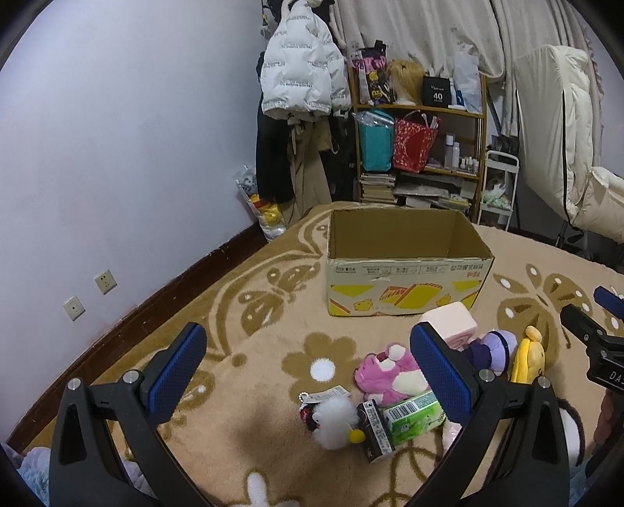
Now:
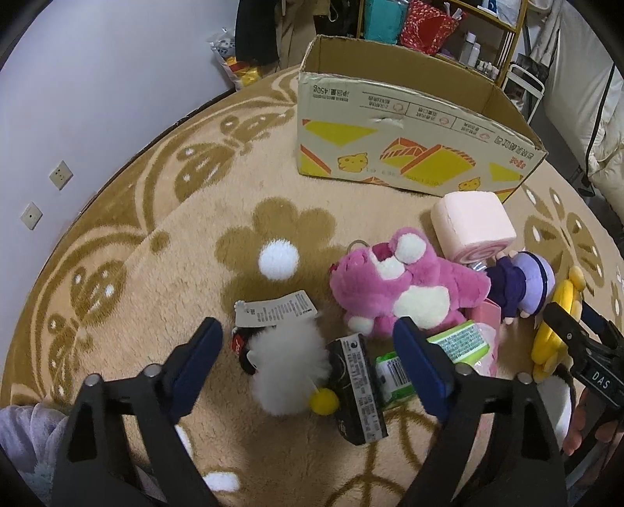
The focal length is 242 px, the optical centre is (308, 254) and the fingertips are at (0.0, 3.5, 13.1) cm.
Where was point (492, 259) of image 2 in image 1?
[467, 344]
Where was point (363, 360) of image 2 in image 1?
[376, 412]
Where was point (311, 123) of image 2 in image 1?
[335, 286]
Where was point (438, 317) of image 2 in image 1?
[420, 386]
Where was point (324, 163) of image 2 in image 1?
[345, 308]
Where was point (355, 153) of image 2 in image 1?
[363, 299]
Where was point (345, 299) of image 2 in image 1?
[364, 384]
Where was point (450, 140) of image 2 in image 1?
[420, 279]
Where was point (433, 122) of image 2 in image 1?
[407, 273]
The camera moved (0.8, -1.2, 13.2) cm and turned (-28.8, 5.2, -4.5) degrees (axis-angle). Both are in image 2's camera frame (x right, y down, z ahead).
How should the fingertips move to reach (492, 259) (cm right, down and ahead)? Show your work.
Same point in image 1: (467, 344)
Lens distortion: too large to triangulate
Estimated depth ≈ 19.1 cm
Right of the camera ≈ 18.6 cm
Down from the camera ≈ 0.5 cm
From the fingertips = (right, down, depth) − fingertips = (18.6, 0.5, 19.1) − (0.0, 3.5, 13.1) = (18.6, -3.0, 6.0) cm
Between the fingers? no
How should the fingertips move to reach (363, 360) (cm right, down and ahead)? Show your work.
Same point in image 1: (376, 412)
Lens distortion: too large to triangulate
Estimated depth ≈ 11.7 cm
Right of the camera ≈ 2.9 cm
Down from the camera ≈ 5.7 cm
From the fingertips = (right, down, depth) − fingertips = (2.9, 5.7, 11.7) − (0.0, 3.5, 13.1) = (2.9, 2.2, -1.4) cm
Between the fingers? maybe
